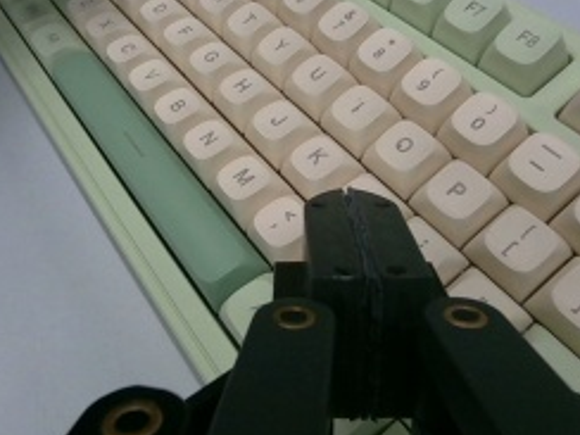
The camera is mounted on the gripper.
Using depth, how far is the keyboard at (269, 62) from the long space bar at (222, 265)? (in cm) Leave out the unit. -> 7
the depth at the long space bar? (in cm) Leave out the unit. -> 13
